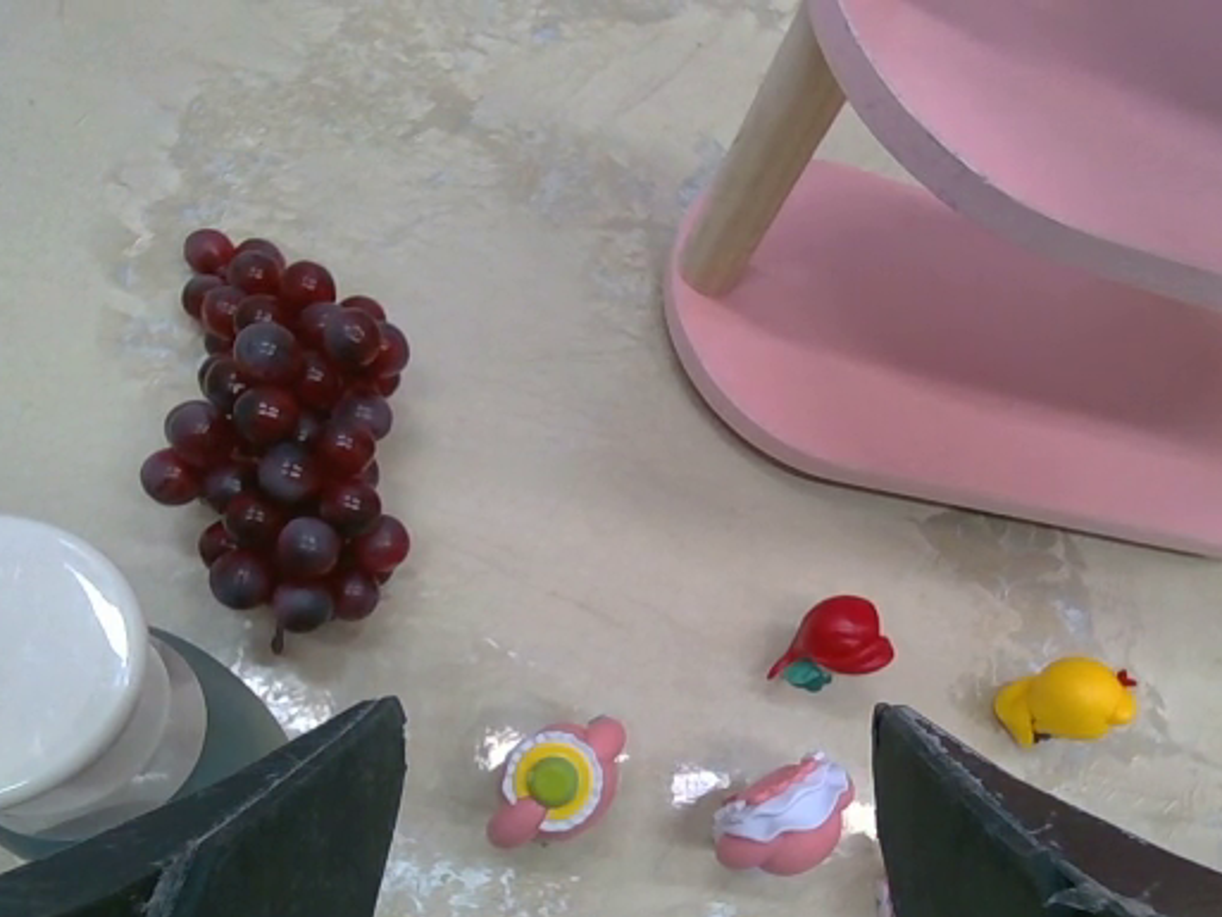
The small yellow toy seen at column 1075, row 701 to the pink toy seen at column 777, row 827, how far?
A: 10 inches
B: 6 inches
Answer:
B
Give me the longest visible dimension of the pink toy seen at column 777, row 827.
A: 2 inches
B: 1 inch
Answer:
A
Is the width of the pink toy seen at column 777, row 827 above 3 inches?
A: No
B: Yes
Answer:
A
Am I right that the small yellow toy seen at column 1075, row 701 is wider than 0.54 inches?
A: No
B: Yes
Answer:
B
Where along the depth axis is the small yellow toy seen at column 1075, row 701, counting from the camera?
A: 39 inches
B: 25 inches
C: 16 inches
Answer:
C
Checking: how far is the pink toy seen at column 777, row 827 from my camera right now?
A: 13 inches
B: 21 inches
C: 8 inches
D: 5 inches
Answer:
A
